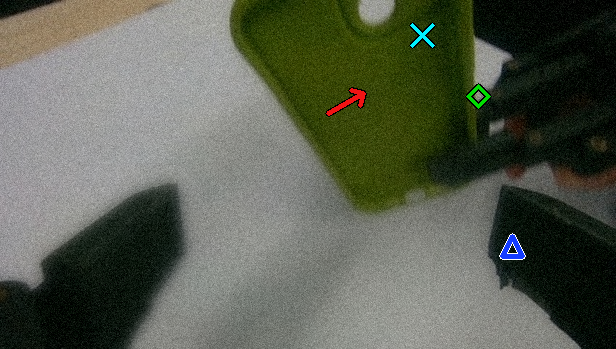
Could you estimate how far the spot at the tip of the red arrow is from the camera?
14.0 centimeters.

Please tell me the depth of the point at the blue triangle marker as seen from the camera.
8.0 centimeters.

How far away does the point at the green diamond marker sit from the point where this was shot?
34.7 centimeters.

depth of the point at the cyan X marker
12.4 centimeters.

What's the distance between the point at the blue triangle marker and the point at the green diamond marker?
31.8 centimeters.

